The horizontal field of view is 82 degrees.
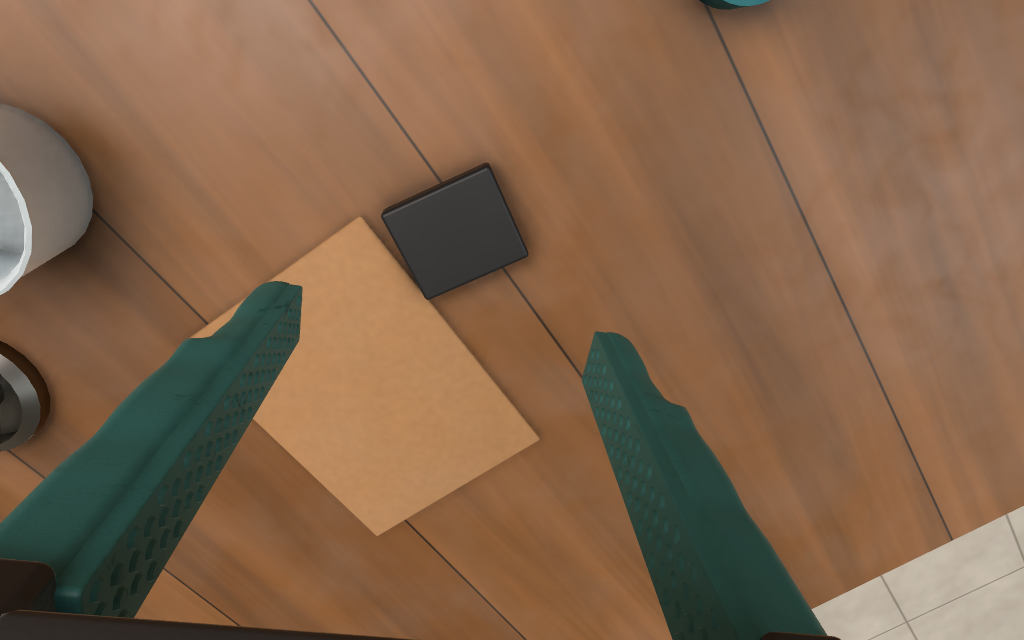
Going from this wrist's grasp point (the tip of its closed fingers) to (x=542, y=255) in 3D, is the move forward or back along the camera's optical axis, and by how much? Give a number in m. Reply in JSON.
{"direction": "forward", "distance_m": 0.131}

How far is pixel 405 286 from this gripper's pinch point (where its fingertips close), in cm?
13.6

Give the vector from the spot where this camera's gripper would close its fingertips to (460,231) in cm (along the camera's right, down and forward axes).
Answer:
(-0.7, -4.6, 11.1)

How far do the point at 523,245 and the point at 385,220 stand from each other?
0.066m

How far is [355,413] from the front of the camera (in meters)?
0.325

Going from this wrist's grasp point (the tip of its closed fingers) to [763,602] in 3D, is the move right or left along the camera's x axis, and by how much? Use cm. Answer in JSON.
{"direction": "right", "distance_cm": 5.4}

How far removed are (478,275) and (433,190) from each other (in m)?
0.046

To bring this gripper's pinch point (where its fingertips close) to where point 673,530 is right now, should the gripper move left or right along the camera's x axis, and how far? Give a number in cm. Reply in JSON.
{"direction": "right", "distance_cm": 4.5}

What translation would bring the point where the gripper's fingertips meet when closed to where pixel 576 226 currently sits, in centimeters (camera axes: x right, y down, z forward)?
(5.0, -5.1, 12.6)

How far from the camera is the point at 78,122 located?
259 mm

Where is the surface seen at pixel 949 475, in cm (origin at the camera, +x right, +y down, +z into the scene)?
(27.9, 9.9, 37.7)

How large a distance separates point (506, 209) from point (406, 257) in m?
0.053

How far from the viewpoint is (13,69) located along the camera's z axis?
0.817 feet

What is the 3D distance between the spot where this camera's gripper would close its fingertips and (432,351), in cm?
14.8

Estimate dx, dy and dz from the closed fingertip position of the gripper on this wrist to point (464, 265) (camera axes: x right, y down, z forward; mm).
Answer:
(-5, -31, 118)

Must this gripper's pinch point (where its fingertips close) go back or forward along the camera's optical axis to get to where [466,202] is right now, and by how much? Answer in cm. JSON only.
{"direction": "forward", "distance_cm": 10.6}

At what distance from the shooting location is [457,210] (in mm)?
274

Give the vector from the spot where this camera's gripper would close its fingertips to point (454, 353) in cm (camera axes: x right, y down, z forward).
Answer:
(-1.3, 1.3, 14.7)

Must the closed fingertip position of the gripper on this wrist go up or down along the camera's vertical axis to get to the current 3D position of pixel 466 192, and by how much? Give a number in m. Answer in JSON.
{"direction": "up", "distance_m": 0.063}

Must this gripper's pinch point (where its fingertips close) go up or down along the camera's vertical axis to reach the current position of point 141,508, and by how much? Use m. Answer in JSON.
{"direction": "down", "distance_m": 0.021}
